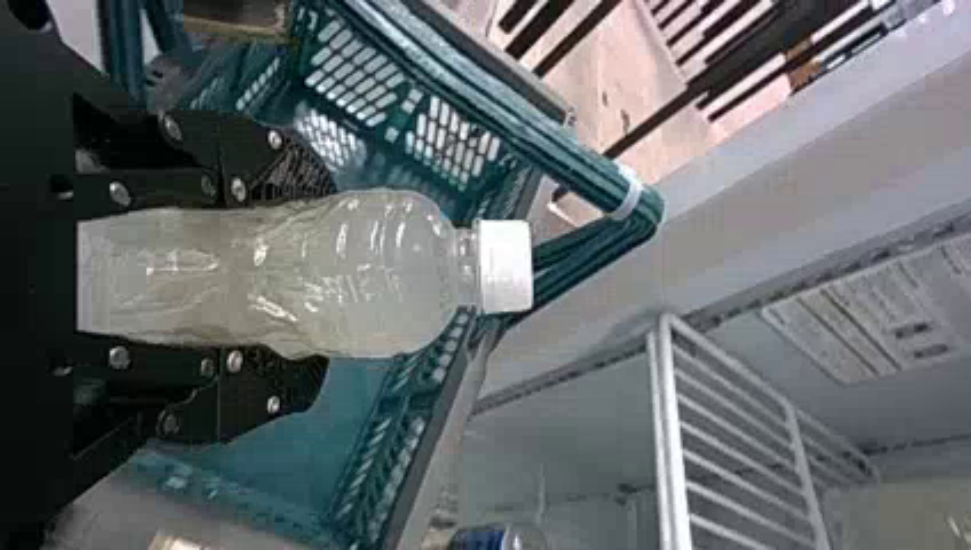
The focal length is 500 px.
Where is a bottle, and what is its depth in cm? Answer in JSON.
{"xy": [335, 276], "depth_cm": 14.3}
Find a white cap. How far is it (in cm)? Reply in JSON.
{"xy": [504, 239], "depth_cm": 16.3}
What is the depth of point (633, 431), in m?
0.50
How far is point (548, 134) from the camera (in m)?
0.16
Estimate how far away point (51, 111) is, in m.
0.08
